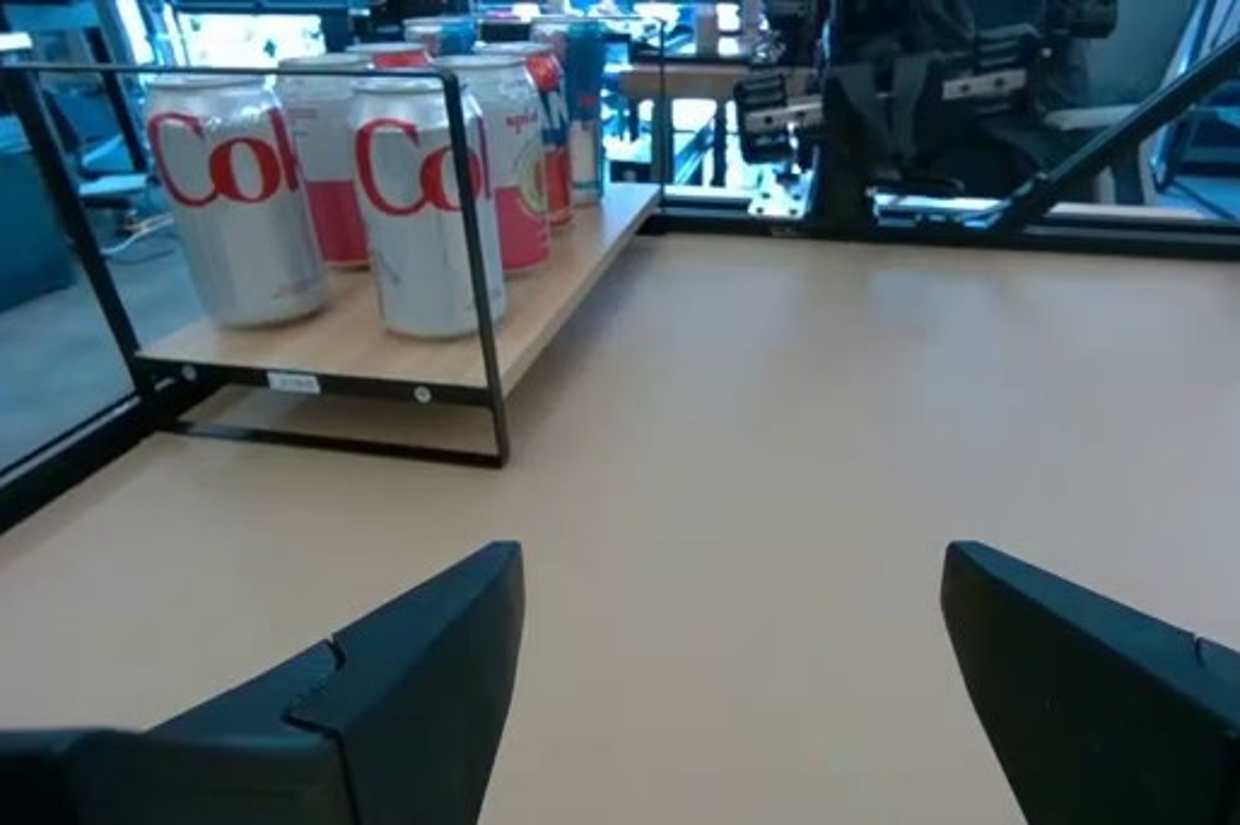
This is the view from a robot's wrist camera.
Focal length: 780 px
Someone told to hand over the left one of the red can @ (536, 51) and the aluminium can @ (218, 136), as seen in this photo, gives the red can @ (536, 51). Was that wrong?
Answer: Yes.
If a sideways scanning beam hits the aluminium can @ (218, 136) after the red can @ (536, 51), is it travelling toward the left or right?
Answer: Left.
